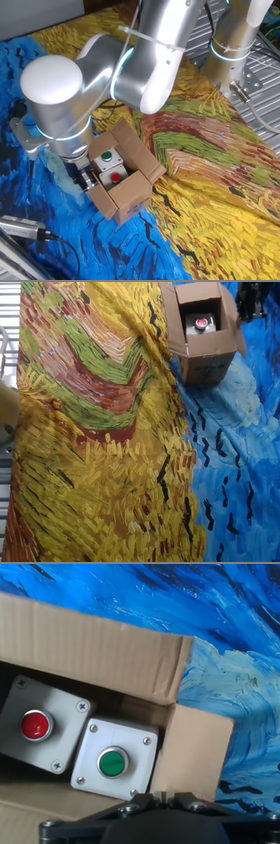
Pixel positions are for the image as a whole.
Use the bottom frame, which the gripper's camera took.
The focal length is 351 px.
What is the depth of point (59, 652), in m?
0.263
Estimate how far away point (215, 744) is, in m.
0.271
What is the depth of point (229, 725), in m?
0.268
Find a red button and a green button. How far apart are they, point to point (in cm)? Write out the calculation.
Red button: at (36, 726), depth ≈ 31.5 cm
Green button: at (110, 762), depth ≈ 32.8 cm
Gap across the image ≈ 7.3 cm
Depth gap = 32.8 - 31.5 = 1.3 cm
Straight-line distance = √(gap across the image² + depth gap²) = √(7.3² + 1.3²) = 7.4 cm
